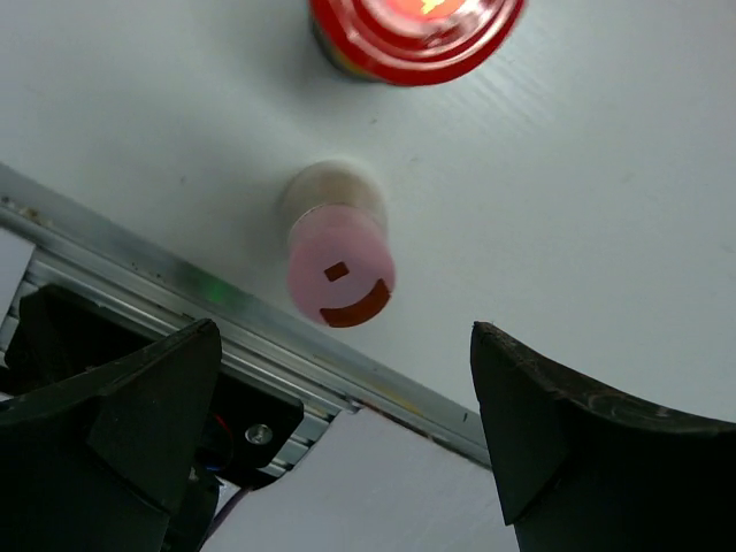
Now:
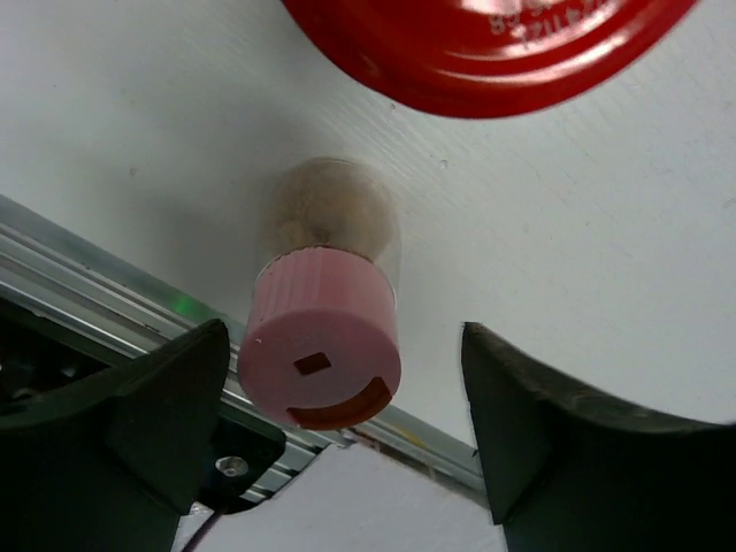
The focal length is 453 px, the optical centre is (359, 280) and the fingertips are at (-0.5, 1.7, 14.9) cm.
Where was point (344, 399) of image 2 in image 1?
[358, 299]
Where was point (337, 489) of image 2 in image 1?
[349, 456]
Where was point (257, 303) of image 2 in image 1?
[295, 239]
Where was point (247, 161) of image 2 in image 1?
[268, 167]
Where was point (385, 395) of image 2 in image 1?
[386, 293]
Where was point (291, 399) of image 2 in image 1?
[322, 300]
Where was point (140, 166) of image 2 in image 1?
[187, 174]
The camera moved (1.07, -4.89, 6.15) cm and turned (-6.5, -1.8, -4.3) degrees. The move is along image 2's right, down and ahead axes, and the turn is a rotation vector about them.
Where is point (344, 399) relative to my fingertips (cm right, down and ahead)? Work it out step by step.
Same point in image 1: (358, 299)
Lens distortion: small
Corrected for the turn = (358, 299) rotated by (6.5, 1.8, 4.3) degrees = (373, 248)
Shift in y = 248 - 399 = -151 px
Pixels from centre = 248 - 280 = -32 px
Depth = (focal length · move down - pixels from centre · move ahead) / shift = (453 · (-4.89) - (-32) · 6.15) / (-151) = (-2215.17 - (-196.8)) / (-151) = -2018.37 / (-151) = 13.4 cm
Right of the camera = (x - centre x) · depth / focal length = (344 - 359) · 13.4 / 453 = -0.4 cm
Down from the camera = (y - centre y) · depth / focal length = (399 - 280) · 13.4 / 453 = 3.5 cm
From the fingertips = (right, down, depth) - fingertips = (-0.4, 3.5, 13.4) - (-0.5, 1.7, 14.9) = (0.1, 1.8, -1.5) cm
Between the fingers? yes
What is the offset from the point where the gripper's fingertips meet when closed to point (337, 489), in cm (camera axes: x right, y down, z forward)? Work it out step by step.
Same point in image 1: (349, 456)
Lens distortion: small
Corrected for the turn = (349, 456) rotated by (6.5, 1.8, 4.3) degrees = (353, 398)
Shift in y = 398 - 489 = -91 px
Pixels from centre = 398 - 280 = 118 px
Depth = (focal length · move down - pixels from centre · move ahead) / shift = (453 · (-4.89) - 118 · 6.15) / (-91) = (-2215.17 - 725.7) / (-91) = -2940.87 / (-91) = 32.3 cm
Right of the camera ≈ -1.6 cm
Down from the camera ≈ 15.1 cm
From the fingertips = (right, down, depth) - fingertips = (-1.6, 15.1, 32.3) - (-0.5, 1.7, 14.9) = (-1.1, 13.4, 17.4) cm
Between the fingers? no
